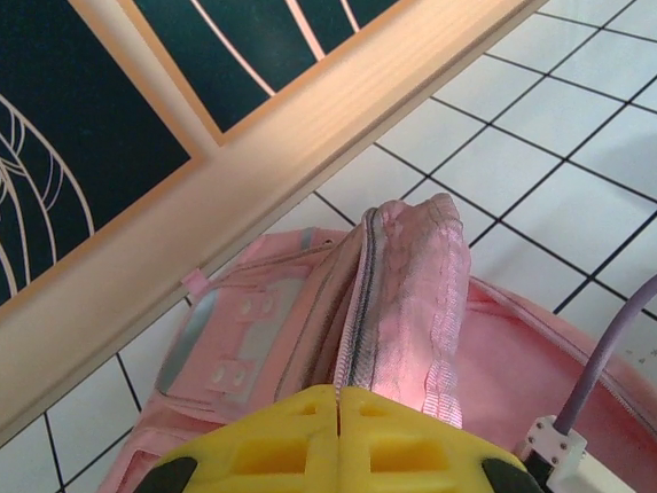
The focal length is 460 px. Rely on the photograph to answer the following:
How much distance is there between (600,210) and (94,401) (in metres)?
0.56

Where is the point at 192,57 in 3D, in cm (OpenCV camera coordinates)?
(-13.2, -18.3, 43.7)

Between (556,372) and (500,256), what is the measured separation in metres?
0.12

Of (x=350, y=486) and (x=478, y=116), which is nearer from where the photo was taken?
(x=350, y=486)

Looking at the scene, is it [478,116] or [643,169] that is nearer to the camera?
[643,169]

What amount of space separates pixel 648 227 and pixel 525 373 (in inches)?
7.08

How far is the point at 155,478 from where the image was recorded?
6.0cm

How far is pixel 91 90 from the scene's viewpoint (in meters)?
0.40

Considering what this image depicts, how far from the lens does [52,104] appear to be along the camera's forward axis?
0.39 meters

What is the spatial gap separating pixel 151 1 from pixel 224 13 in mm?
68

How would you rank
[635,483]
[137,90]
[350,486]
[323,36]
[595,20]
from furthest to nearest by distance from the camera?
[595,20], [323,36], [137,90], [635,483], [350,486]

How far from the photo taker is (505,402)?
1.148 ft

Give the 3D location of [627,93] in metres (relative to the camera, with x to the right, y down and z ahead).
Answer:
(0.327, -0.167, 0.492)

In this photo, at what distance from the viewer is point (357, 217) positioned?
1.702 ft

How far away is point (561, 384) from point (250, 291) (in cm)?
30.5

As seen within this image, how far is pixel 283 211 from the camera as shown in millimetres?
565

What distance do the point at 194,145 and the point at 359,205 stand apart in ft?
0.64

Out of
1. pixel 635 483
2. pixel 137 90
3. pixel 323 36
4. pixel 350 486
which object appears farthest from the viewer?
pixel 323 36

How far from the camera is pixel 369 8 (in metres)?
0.52

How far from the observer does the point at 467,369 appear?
37.3 cm

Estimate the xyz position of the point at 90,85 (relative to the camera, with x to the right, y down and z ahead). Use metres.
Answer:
(-0.212, -0.143, 0.399)

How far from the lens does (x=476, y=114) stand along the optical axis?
550 millimetres

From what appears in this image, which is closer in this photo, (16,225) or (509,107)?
(16,225)
